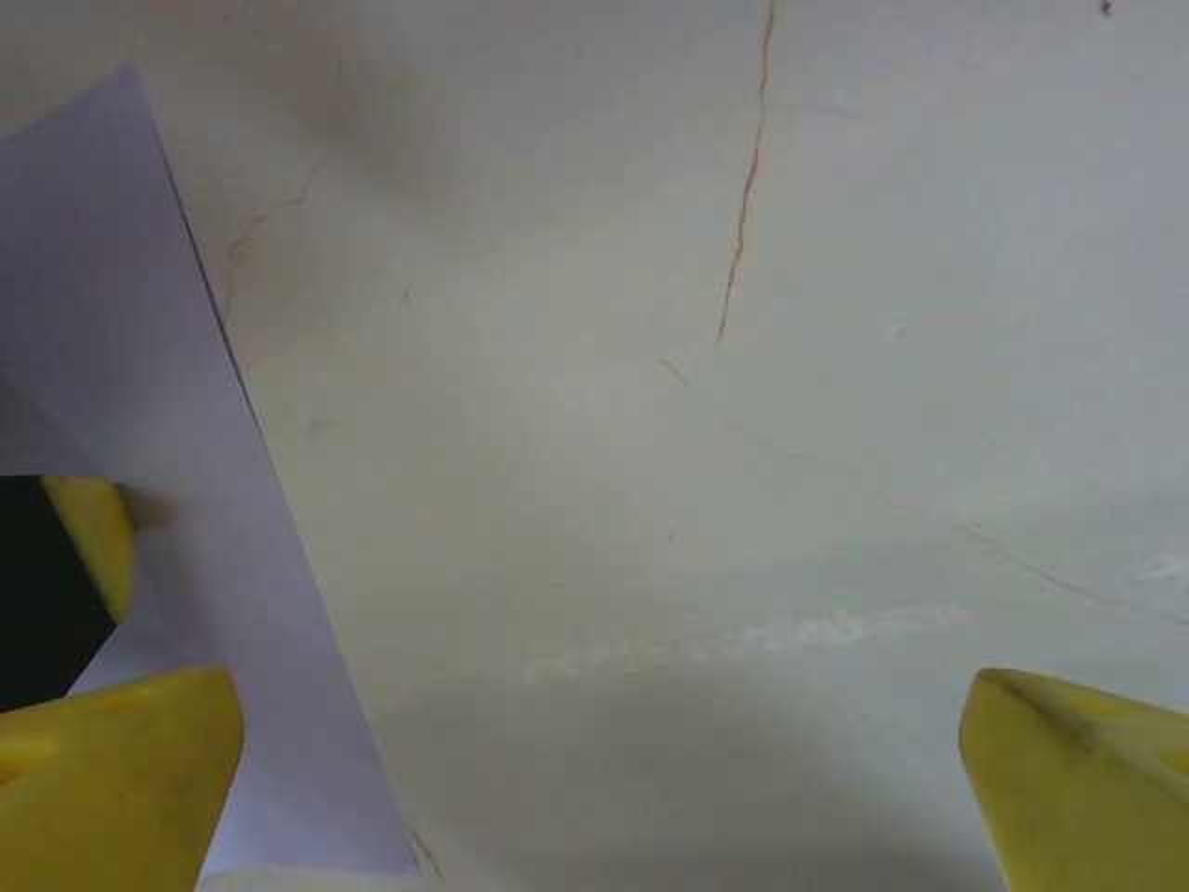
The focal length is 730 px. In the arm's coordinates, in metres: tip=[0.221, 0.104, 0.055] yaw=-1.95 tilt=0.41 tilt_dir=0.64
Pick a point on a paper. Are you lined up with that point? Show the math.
Paper: at (121, 391)
Where the gripper would land: (681, 574)
Gap right in the image ≈ -0.137 m
Gap up in the image ≈ 0.025 m
Image right, in the arm's axes = (cos(yaw), sin(yaw)) = (cos(-1.95), sin(-1.95)) = (-0.370, -0.929)
Image up, in the arm's axes = (-sin(yaw), cos(yaw)) = (0.929, -0.370)
Move = gap right × image right + gap up × image up = -0.137 × (-0.370, -0.929) + 0.025 × (0.929, -0.370) = (0.074, 0.118) m
Goal = tip + move = (0.221, 0.104) + (0.074, 0.118) = (0.295, 0.222) m
Distance to move = √(0.074² + 0.118²) = 0.139 m
Lined up (within 0.02 m)? 0.139 ≥ 0.02, so no
